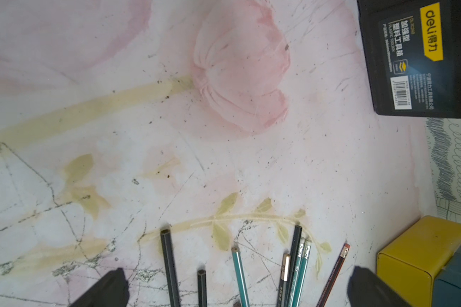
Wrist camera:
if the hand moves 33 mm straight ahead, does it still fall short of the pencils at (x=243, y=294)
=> yes
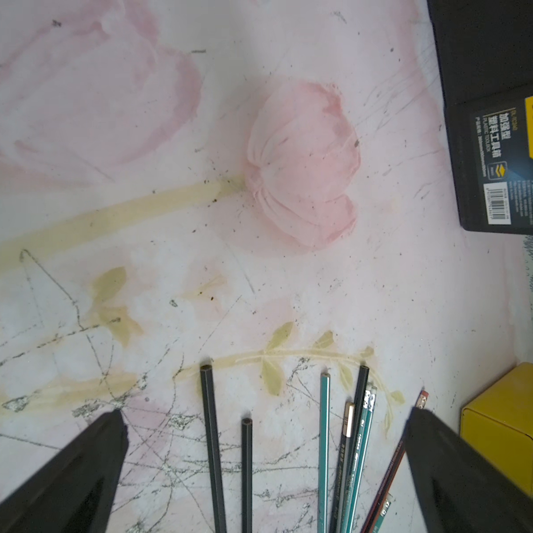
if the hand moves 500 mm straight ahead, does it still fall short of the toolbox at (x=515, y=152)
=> no
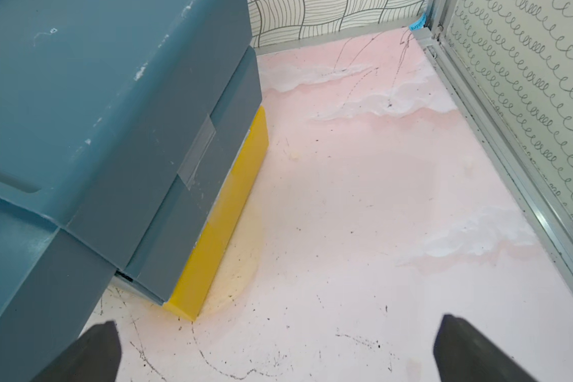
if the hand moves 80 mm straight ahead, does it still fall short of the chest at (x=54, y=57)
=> yes
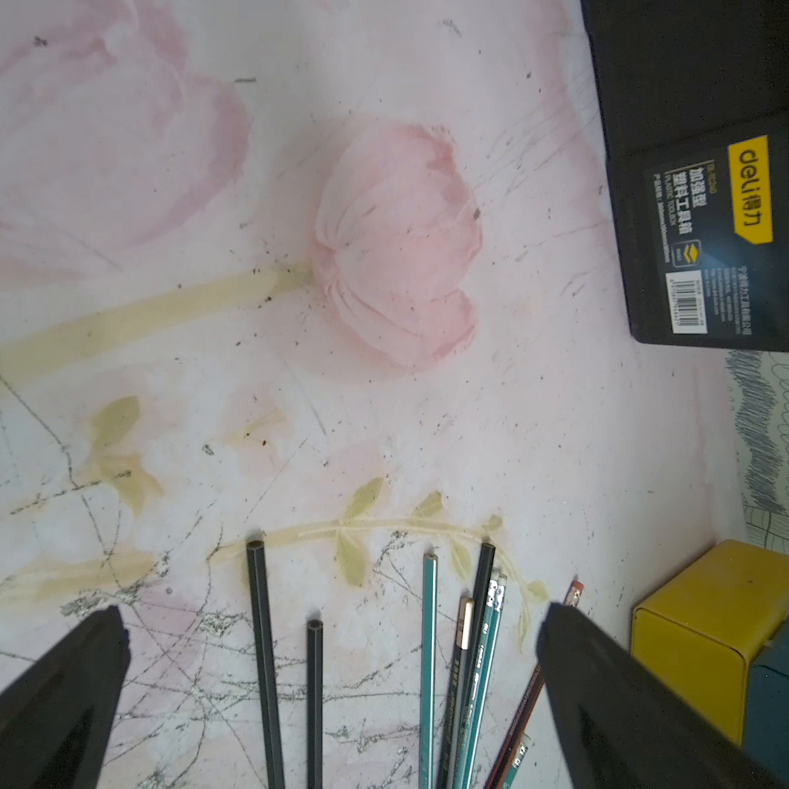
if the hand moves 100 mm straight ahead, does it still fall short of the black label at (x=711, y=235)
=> yes
